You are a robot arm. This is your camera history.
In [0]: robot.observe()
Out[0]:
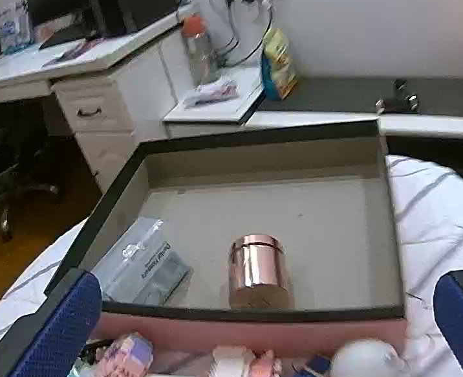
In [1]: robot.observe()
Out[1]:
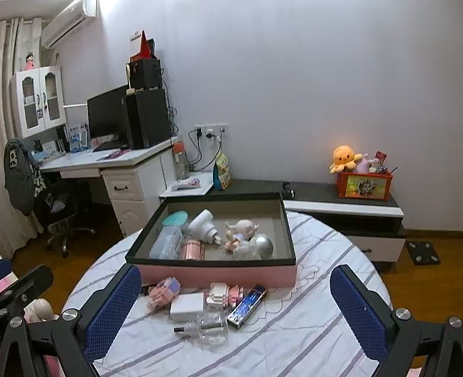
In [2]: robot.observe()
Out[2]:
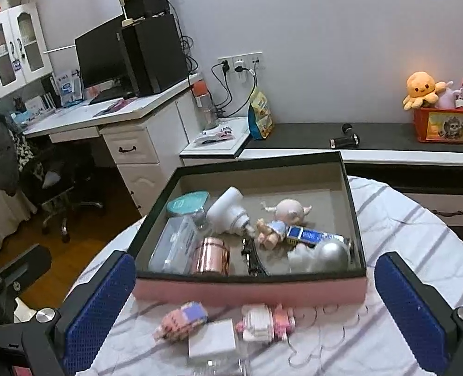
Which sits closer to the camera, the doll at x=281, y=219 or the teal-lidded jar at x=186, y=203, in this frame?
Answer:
doll
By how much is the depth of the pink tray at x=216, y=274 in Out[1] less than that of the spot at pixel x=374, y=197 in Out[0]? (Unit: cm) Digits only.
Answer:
5.4
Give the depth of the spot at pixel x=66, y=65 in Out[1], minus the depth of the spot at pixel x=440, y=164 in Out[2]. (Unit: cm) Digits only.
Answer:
77.8
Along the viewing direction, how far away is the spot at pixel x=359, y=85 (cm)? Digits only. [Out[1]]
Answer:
112.2
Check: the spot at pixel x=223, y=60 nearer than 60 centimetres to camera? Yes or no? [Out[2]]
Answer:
No
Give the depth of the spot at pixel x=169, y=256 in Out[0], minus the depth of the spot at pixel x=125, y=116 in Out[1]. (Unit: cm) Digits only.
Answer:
-93.2
